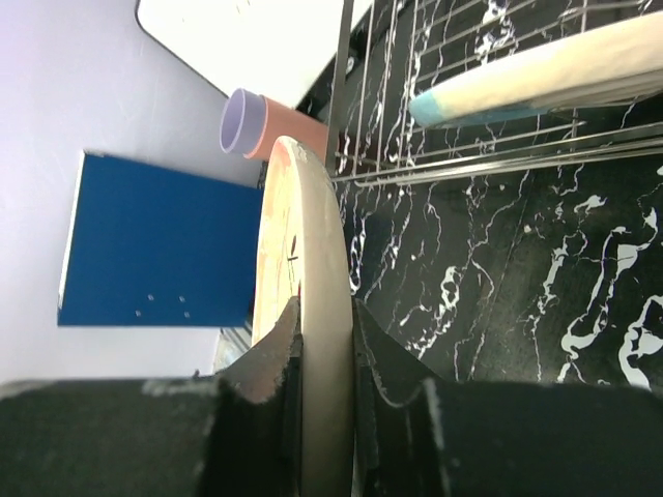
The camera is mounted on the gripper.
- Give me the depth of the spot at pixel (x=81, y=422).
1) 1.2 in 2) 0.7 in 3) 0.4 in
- 1) 1.2 in
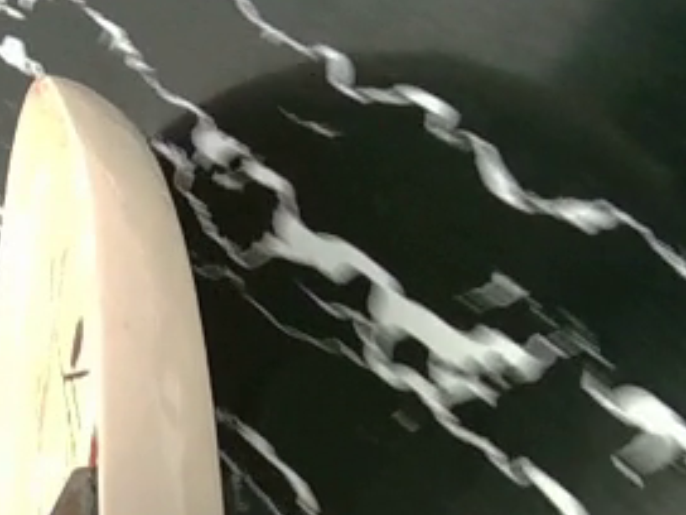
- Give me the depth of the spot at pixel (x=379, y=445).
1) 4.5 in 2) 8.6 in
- 2) 8.6 in
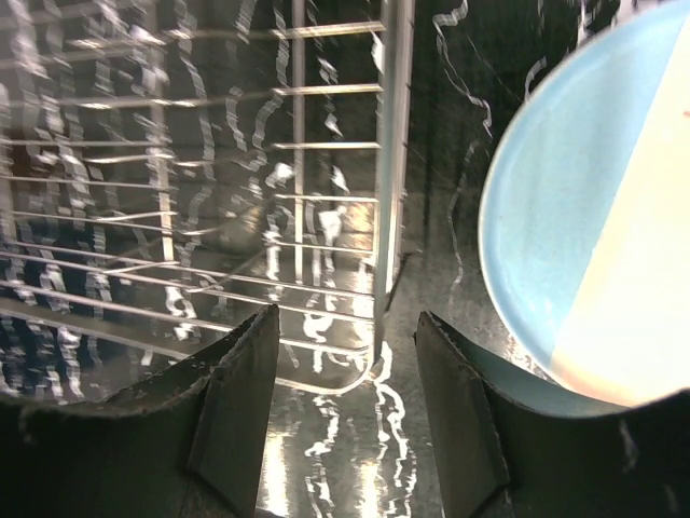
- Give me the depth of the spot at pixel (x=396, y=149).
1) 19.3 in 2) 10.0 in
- 2) 10.0 in
